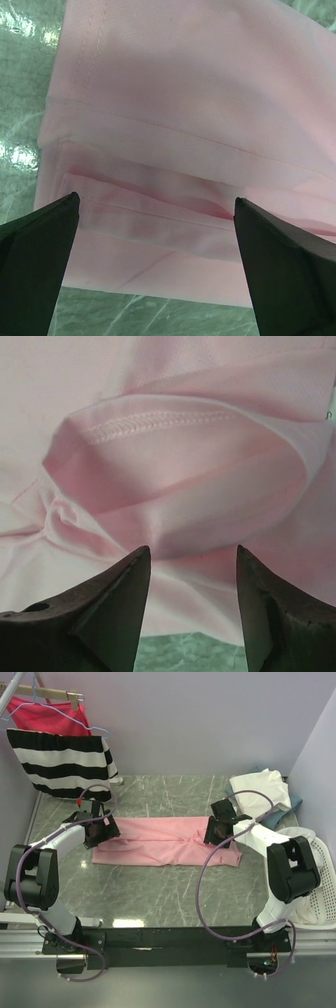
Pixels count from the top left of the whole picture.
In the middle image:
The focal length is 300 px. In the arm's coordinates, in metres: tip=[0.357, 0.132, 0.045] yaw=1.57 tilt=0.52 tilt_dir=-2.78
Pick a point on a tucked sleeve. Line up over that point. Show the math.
Tucked sleeve: pixel (182, 465)
Going straight down, the gripper lands at: (196, 545)
Offset right in the picture ≈ -0.010 m
Offset up in the picture ≈ 0.039 m
Picture right, in the arm's axes = (cos(yaw), sin(yaw)) = (cos(1.57), sin(1.57)) = (0.001, 1.000)
Picture up, in the arm's axes = (-sin(yaw), cos(yaw)) = (-1.000, 0.001)
Move = offset right * picture right + offset up * picture up = -0.010 * (0.001, 1.000) + 0.039 * (-1.000, 0.001) = (-0.039, -0.010) m
New position = tip + move = (0.357, 0.132) + (-0.039, -0.010) = (0.318, 0.122) m
Distance to move = sqrt((-0.039)^2 + (-0.010)^2) = 0.040 m
Lined up to begin with (within 0.02 m)? 0.040 >= 0.02, so no
